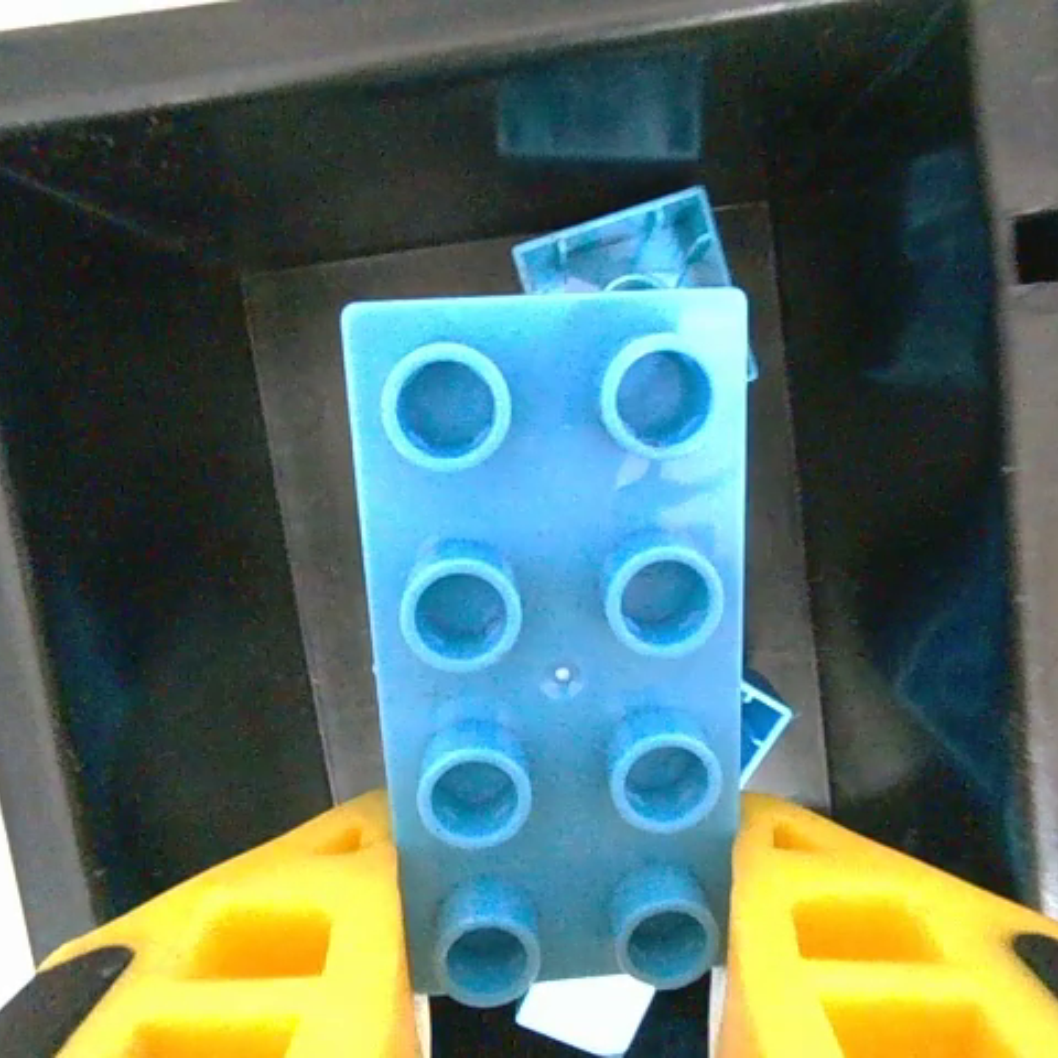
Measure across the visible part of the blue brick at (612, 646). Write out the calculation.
True size ≈ 3.1 cm
Endpoints: (376, 655), (741, 642)
Size in the image = √((741 - 376)² + (655 - 642)²) = 365 px
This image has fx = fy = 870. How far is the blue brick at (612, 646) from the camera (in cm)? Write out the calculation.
Depth = focal length · true size / size in the image = 870 · 3.1 / 365 = 7.4 cm
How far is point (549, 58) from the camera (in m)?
0.086
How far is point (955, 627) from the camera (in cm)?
10.5
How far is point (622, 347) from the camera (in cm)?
6.6
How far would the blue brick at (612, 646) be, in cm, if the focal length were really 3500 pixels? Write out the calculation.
Depth = focal length · true size / size in the image = 3500 · 3.1 / 365 = 29.7 cm
